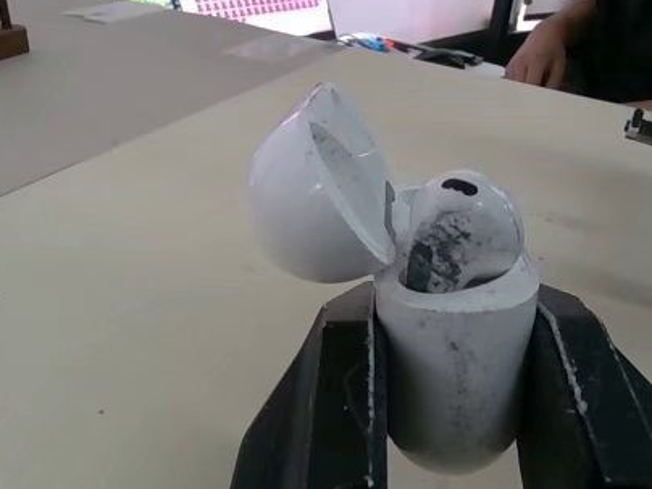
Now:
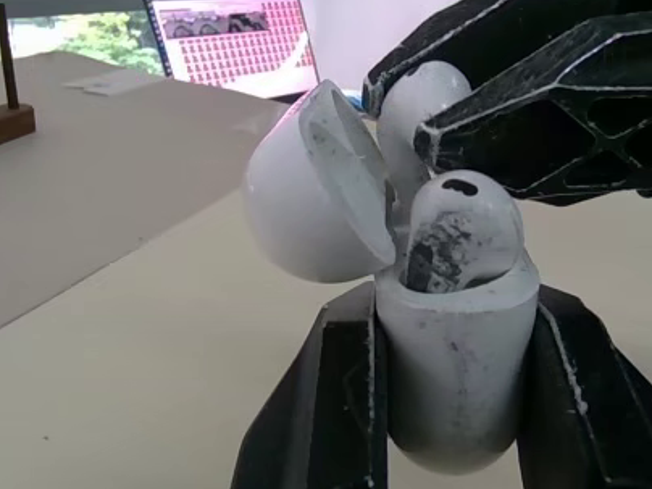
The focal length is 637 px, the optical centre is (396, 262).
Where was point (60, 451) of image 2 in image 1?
[6, 306]
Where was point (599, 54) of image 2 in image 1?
moved
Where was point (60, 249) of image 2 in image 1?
[35, 149]
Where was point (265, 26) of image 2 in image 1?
out of view
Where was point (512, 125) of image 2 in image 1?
moved
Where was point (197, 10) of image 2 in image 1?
out of view
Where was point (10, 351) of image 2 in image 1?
out of view
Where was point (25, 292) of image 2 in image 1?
out of view
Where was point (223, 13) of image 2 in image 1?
out of view
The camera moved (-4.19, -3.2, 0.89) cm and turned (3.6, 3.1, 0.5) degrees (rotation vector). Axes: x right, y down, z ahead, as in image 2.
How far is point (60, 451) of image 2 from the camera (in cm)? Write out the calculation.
Match in image 1: (6, 306)
Lens distortion: small
Without the rotation = (6, 306) rotated by (-3.6, -3.1, -0.5) degrees = (-45, 352)
Parallax in x = -45 - 60 = -105 px
Pixels from centre = -45 - 396 = -441 px
Depth = (focal length * move right - pixels from centre * move ahead) / parallax = (637 * (-4.19) - (-441) * 0.89) / (-105) = (-2669.03 - (-392.49)) / (-105) = -2276.54 / (-105) = 21.7 cm
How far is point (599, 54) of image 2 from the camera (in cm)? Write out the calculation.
Match in image 1: it moved, so can't triangulate
Depth by eye: about 8.5 cm
